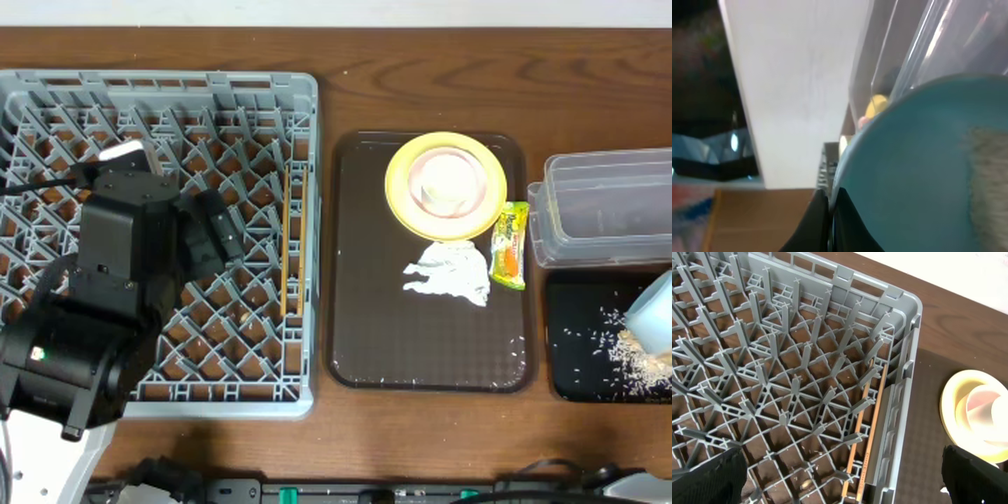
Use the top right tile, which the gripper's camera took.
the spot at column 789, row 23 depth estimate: 55.5 centimeters
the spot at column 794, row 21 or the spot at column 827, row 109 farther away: The spot at column 827, row 109
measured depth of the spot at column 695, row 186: 136.4 centimeters
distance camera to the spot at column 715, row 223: 126.4 centimeters
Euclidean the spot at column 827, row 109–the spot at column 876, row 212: 70.1 centimeters
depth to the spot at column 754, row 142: 92.4 centimeters
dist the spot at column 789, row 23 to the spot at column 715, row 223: 123.5 centimeters
